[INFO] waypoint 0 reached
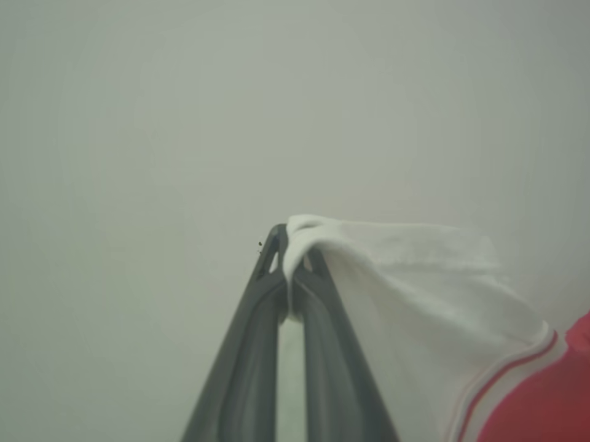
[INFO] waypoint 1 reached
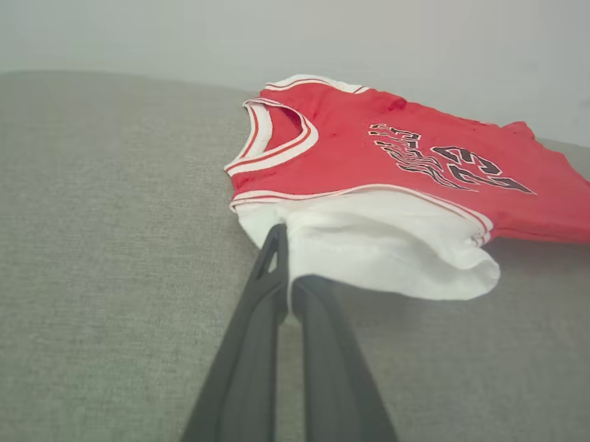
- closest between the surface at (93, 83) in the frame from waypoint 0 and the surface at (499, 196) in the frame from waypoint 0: surface at (93, 83) in the frame from waypoint 0
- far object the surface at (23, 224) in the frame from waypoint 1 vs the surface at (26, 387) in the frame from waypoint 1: surface at (23, 224) in the frame from waypoint 1
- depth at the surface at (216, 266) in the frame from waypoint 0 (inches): 14
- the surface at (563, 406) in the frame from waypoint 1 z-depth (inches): 7
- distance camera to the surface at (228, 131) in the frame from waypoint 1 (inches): 12
